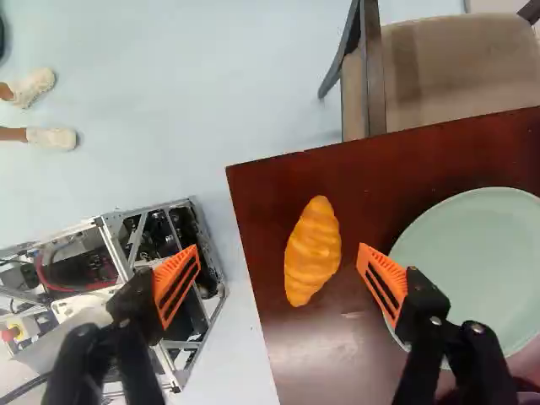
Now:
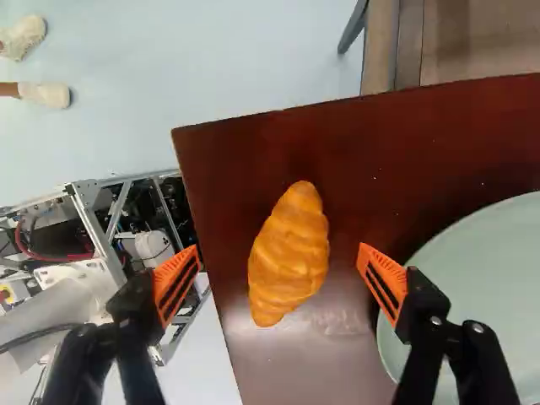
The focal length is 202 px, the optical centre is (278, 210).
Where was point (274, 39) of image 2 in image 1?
[265, 88]
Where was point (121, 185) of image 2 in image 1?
[139, 216]
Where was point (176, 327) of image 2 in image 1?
[189, 353]
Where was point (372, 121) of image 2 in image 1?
[359, 155]
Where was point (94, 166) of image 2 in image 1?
[97, 202]
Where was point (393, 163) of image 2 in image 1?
[375, 180]
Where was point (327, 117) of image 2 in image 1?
[331, 155]
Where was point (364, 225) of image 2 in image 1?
[361, 223]
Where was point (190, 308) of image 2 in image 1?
[199, 334]
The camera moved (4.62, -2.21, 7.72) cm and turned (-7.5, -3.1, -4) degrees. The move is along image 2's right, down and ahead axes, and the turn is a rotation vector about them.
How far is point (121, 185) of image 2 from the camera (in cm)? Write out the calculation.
Same point in image 1: (139, 216)
Lens distortion: small
Corrected for the turn = (139, 216) rotated by (7.5, 3.1, 4) degrees = (154, 181)
Shift in x = 154 - 121 = 33 px
Pixels from centre = 154 - 278 = -124 px
Depth = (focal length * move right - pixels from centre * move ahead) / shift = (202 * 4.62 - (-124) * 7.72) / 33 = (933.24 - (-957.28)) / 33 = 1890.52 / 33 = 57.3 cm
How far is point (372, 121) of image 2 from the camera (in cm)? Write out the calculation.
Same point in image 1: (359, 155)
Lens distortion: small
Corrected for the turn = (359, 155) rotated by (7.5, 3.1, 4) degrees = (381, 130)
Shift in x = 381 - 372 = 9 px, too small to triangulate
Depth by eye ~ 15.8 cm
